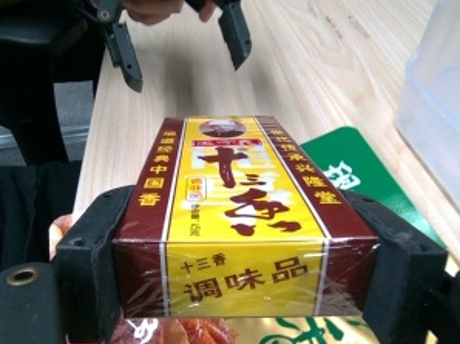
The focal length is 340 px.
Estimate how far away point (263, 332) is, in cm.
17.0
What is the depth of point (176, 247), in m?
0.075
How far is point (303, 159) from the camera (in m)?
0.129
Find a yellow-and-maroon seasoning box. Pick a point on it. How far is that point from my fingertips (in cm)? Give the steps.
Where the fingertips would meet: pixel (226, 211), depth: about 11.2 cm
Yellow-and-maroon seasoning box: pixel (244, 241), depth: about 7.6 cm
Ahead = object depth - fingertip depth = 7.6 - 11.2 = -3.6 cm
Right of the fingertips: about 0.1 cm
Down from the fingertips: about 0.4 cm
Straight-line distance = sqrt(ahead^2 + right^2 + down^2) = sqrt((-3.6)^2 + 0.1^2 + 0.4^2) = 3.6 cm
